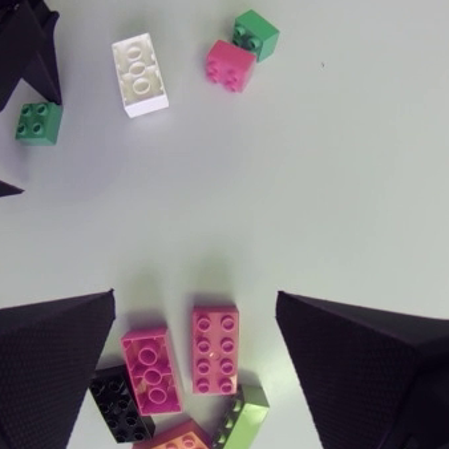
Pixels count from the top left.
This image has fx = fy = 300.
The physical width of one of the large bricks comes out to 30 millimeters.
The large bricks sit 192 millimeters from the camera.
